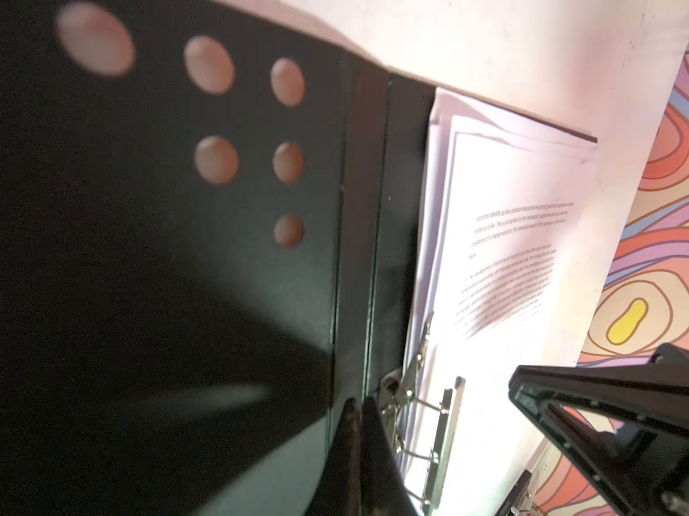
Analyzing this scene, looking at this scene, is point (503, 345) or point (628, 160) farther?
point (628, 160)

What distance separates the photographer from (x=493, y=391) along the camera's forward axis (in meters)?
0.230

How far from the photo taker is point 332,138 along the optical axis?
73 mm

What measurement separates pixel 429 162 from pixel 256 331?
0.243 feet

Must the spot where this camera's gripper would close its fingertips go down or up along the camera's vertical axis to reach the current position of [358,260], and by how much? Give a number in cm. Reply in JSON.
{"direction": "up", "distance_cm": 4.9}

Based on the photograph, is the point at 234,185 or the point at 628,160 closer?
the point at 234,185

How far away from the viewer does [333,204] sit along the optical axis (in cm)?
8.0

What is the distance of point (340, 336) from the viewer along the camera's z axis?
0.099 m

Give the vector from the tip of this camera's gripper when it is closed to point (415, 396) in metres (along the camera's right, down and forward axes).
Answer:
(0.031, 0.013, 0.044)

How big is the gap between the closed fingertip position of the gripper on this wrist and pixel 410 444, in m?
0.071

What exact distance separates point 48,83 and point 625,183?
530 mm

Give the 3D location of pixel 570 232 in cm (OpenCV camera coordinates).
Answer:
(19.7, -2.1, 24.2)

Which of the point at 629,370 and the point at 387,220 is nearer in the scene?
the point at 387,220

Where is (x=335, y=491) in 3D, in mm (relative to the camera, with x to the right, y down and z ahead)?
(-2, 47, 63)

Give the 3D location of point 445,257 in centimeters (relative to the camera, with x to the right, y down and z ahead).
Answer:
(4.3, 0.0, 12.1)

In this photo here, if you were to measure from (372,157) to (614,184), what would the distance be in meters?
0.395

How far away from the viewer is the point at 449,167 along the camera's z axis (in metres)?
0.105

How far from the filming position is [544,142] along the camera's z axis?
0.506 feet

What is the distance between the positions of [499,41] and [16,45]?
13.5cm

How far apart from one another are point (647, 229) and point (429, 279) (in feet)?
2.026

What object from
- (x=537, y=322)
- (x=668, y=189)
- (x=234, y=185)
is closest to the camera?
(x=234, y=185)

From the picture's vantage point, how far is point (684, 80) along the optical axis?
0.432m

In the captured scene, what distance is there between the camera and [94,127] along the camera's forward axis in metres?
0.047

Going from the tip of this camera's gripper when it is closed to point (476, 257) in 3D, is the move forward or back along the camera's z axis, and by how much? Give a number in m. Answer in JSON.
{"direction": "forward", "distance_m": 0.046}

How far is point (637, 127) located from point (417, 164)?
1.331 ft

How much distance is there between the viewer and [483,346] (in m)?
0.185

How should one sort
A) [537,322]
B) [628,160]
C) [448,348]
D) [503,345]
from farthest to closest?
[628,160], [537,322], [503,345], [448,348]
